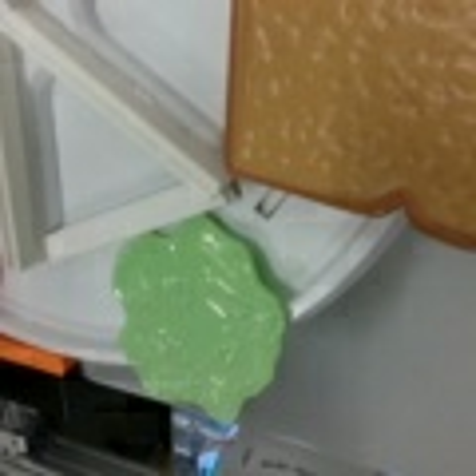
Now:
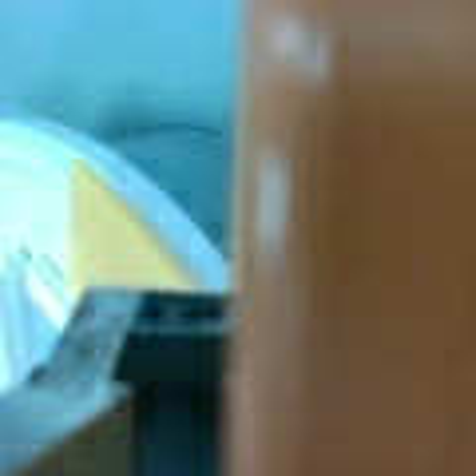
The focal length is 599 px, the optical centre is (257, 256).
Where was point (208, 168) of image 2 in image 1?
out of view
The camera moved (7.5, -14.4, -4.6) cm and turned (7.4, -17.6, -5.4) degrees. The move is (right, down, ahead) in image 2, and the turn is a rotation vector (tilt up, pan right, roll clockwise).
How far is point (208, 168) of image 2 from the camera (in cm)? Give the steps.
Same point in image 1: out of view, so can't triangulate
Estimated depth ≈ 26.4 cm
